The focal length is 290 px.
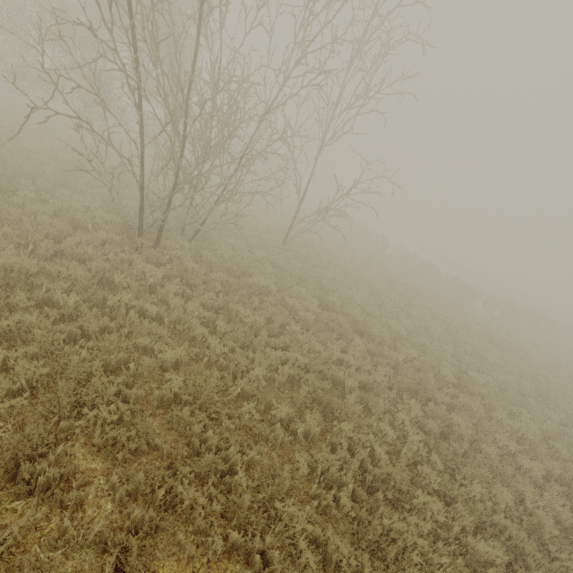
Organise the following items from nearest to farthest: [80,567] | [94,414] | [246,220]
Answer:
1. [80,567]
2. [94,414]
3. [246,220]

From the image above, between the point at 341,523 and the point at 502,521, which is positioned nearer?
the point at 341,523

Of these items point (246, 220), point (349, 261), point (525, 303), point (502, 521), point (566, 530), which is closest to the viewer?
point (502, 521)

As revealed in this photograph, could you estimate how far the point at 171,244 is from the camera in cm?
1016

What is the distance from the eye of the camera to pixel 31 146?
12.0 m

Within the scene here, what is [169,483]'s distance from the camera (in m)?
3.75

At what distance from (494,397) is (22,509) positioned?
13.0 m

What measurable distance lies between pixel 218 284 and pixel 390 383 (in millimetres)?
5800

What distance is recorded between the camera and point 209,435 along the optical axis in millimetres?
4609

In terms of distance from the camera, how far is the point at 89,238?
27.0 feet

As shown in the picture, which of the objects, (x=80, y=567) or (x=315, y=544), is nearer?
(x=80, y=567)

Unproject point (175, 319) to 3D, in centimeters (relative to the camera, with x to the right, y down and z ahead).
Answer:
(-263, 77, 677)

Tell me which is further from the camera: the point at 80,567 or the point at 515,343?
the point at 515,343

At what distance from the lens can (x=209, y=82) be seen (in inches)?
339

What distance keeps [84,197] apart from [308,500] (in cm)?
1147

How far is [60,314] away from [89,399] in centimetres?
238

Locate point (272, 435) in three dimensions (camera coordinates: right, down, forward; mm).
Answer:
(-252, 2707, 5203)

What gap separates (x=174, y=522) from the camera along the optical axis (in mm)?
3531

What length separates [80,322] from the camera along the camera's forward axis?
553cm

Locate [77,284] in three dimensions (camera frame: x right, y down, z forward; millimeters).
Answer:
(-4498, -48, 6164)

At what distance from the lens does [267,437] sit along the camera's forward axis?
521cm

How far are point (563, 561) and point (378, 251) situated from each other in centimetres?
2365
